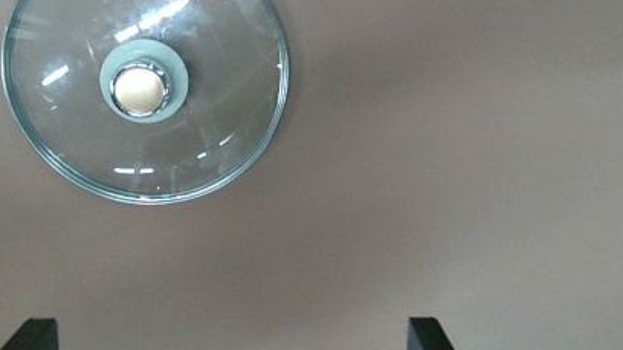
Measured at the fingertips, my distance to the lid is 30.2 cm.
